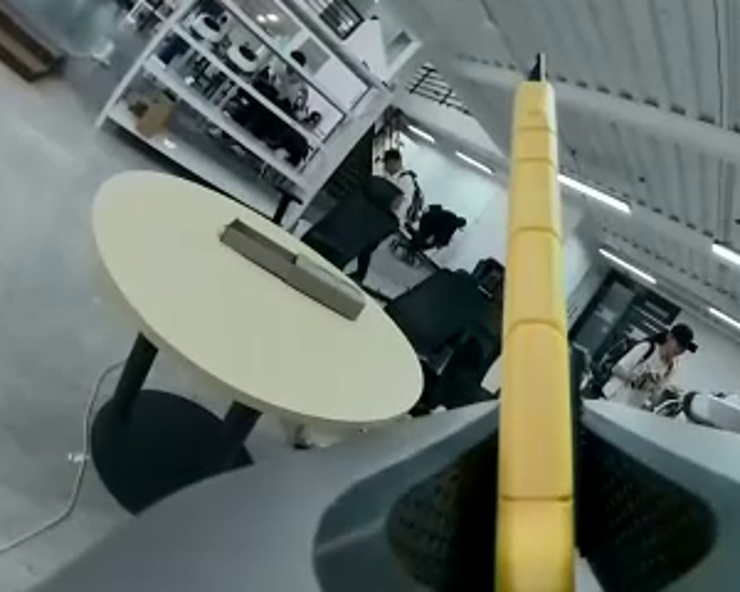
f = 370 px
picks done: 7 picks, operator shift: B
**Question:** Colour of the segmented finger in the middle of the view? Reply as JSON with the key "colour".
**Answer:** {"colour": "yellow"}

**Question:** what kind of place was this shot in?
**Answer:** It's an indoor workspace or lab with a corrugated ceiling and strip lights.

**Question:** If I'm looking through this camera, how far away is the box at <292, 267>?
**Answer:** ~115cm

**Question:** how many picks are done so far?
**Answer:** 7 picks are done so far.

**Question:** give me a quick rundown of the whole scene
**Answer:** The view is tilted, with a segmented gripper finger running up the frame to the right of an oval-looking pale table that has a long grey-brown box-like object on it. Behind are dark furniture, white shelving or framing, and a few people, including one in a dark cap on the right. Strip lights run along the ceiling.

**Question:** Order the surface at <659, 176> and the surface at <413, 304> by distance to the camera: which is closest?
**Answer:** the surface at <413, 304>

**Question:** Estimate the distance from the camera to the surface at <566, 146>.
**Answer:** ~404cm

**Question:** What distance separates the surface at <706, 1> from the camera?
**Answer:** ~93cm

